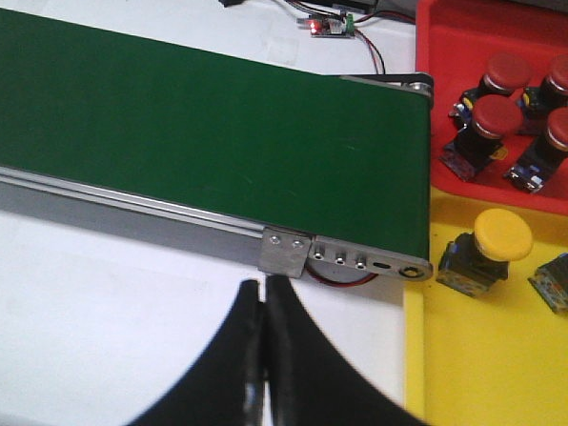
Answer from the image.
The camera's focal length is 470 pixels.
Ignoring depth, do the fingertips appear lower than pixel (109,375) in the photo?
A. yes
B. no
B. no

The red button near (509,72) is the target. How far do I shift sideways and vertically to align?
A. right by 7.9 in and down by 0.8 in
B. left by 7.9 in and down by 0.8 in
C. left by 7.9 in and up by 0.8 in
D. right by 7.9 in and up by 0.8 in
D. right by 7.9 in and up by 0.8 in

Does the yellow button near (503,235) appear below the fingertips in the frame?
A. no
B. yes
A. no

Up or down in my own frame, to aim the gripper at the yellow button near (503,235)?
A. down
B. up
A. down

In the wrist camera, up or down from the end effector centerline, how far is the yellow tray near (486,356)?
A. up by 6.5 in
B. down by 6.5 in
B. down by 6.5 in

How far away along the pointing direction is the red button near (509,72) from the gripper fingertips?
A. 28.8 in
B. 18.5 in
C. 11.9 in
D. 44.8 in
C. 11.9 in

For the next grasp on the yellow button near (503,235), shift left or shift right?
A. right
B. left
A. right

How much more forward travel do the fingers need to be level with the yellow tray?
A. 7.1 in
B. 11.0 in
A. 7.1 in

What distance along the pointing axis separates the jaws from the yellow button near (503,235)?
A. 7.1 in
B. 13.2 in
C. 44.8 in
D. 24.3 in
A. 7.1 in

